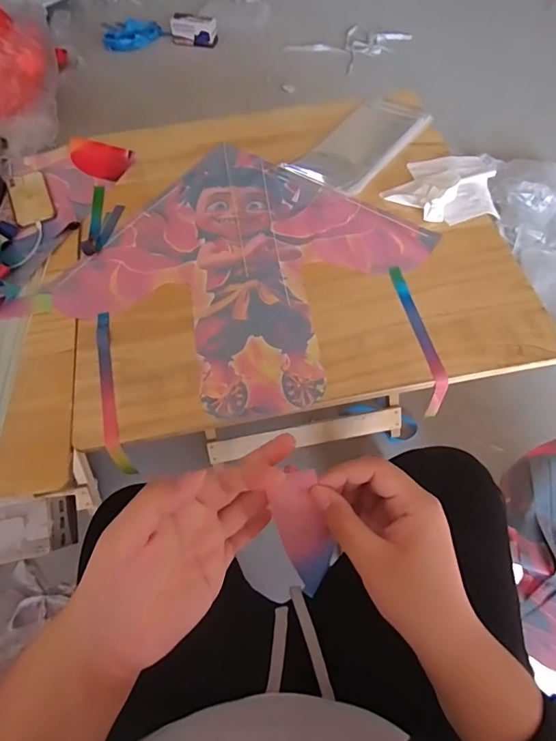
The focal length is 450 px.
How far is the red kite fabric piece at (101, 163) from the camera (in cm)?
98.1
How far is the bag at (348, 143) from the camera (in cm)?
95.9
